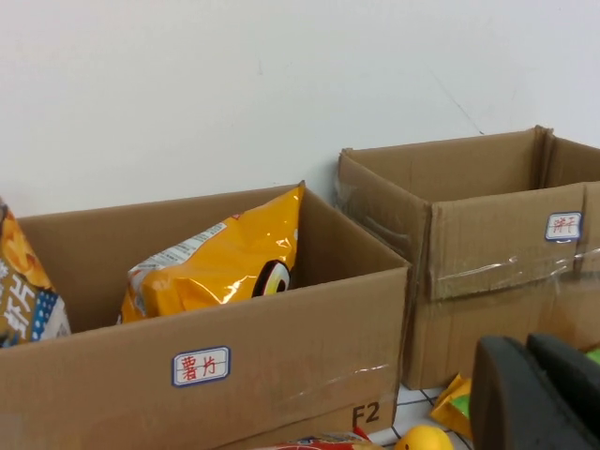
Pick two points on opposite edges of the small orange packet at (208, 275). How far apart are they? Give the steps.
True size ≈ 17.2 cm
Opposite edges: (120, 318), (297, 234)
Apparent size = √((297 - 120)² + (318 - 234)²) = 196 px
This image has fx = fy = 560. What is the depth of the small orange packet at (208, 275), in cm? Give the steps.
Depth = focal length × true size / apparent size = 560 × 17.2 / 196 = 49.1 cm
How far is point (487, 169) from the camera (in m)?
0.660
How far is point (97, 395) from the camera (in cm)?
34.8
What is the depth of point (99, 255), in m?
0.514
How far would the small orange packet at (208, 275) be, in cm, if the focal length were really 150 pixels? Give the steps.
Depth = focal length × true size / apparent size = 150 × 17.2 / 196 = 13.2 cm
